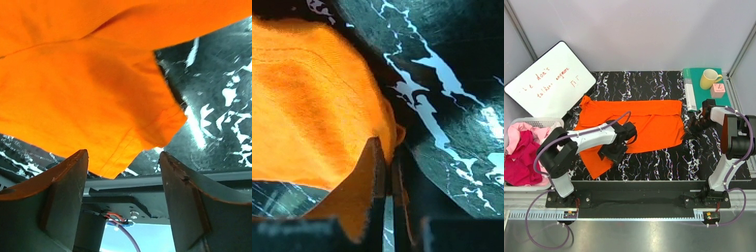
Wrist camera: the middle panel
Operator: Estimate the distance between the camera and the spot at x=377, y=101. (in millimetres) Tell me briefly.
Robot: The spot at x=377, y=101 sits about 121 mm away.
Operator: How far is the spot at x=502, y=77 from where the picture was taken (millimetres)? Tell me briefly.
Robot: 94 mm.
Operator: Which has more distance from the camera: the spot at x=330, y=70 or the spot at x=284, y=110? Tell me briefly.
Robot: The spot at x=284, y=110.
